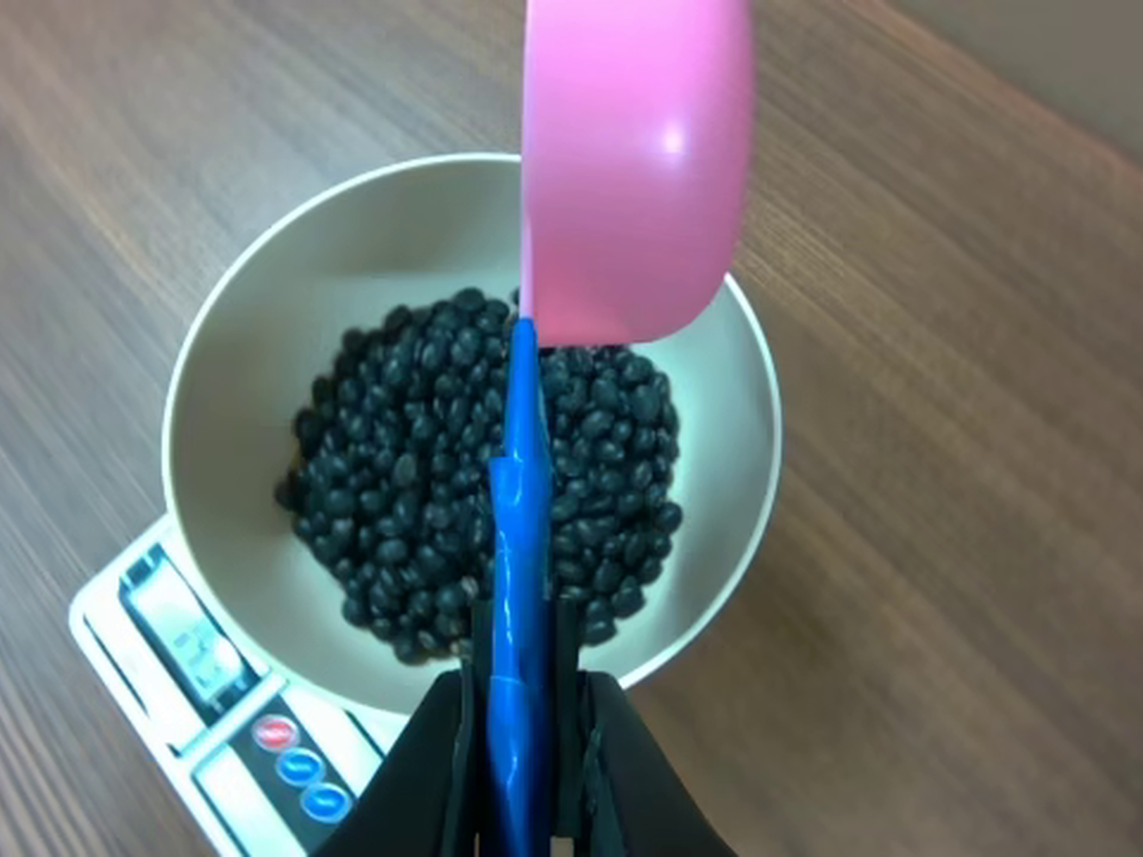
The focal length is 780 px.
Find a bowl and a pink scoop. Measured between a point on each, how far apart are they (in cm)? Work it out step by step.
Bowl: at (403, 236), depth ≈ 25.9 cm
Pink scoop: at (641, 63), depth ≈ 10.4 cm
Difference across the image ≈ 5.9 cm
Depth difference = 25.9 - 10.4 = 15.5 cm
Distance = √(difference across the image² + depth difference²) = √(5.9² + 15.5²) = 16.6 cm
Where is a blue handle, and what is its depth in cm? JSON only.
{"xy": [520, 472], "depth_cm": 9.6}
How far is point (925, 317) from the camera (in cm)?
32.8
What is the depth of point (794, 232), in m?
0.346
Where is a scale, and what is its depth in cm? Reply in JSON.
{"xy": [265, 753], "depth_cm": 25.8}
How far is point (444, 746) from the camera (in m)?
0.073
